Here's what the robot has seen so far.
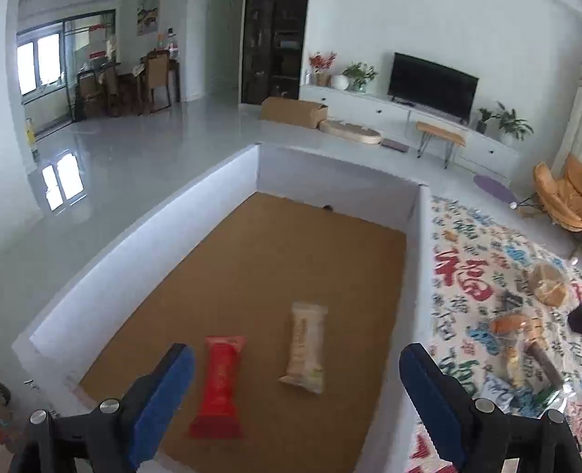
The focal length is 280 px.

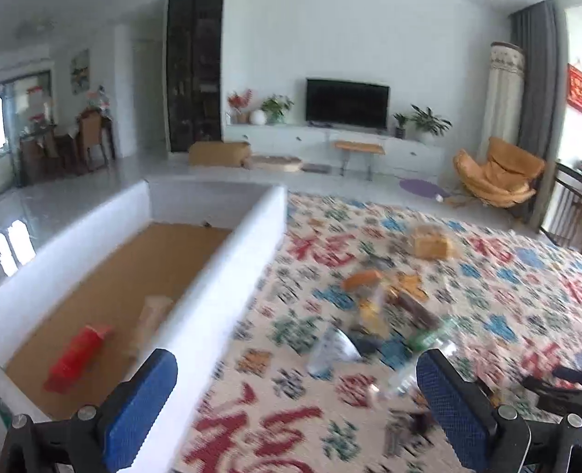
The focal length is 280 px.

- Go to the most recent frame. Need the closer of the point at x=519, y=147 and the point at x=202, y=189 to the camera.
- The point at x=202, y=189.
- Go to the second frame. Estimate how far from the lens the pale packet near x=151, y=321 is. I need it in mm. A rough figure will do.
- 307 mm.
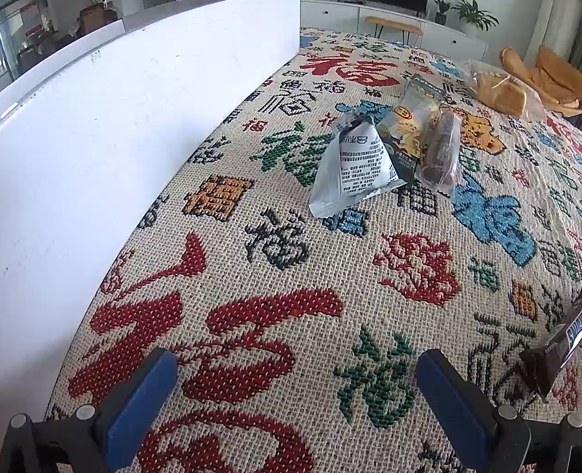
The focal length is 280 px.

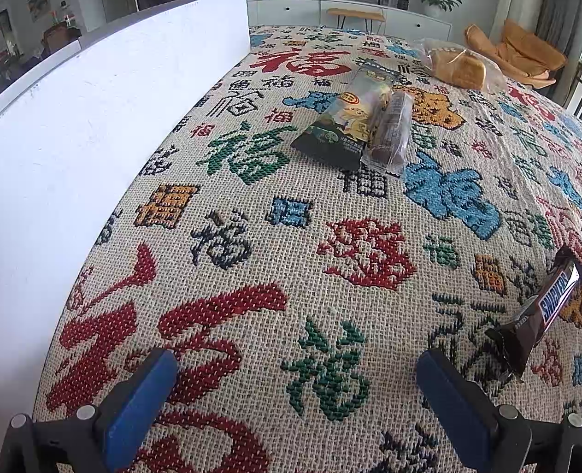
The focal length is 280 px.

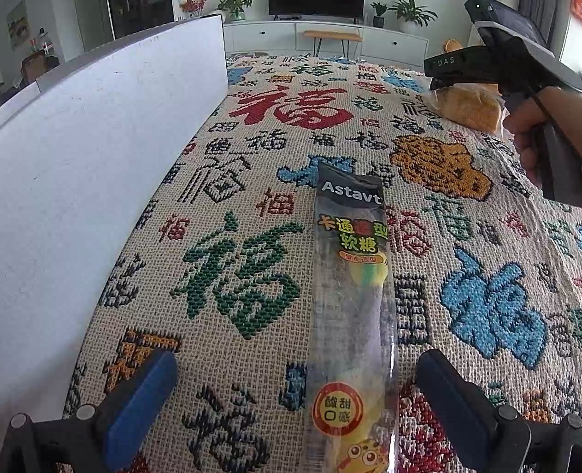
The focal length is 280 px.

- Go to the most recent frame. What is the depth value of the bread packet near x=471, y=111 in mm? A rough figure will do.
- 244 mm.
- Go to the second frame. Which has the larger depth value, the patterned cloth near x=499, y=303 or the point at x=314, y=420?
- The patterned cloth near x=499, y=303.
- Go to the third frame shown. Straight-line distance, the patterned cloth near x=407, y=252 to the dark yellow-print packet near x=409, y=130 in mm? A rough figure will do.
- 106 mm.
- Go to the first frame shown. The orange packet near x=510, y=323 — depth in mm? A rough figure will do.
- 291 mm.
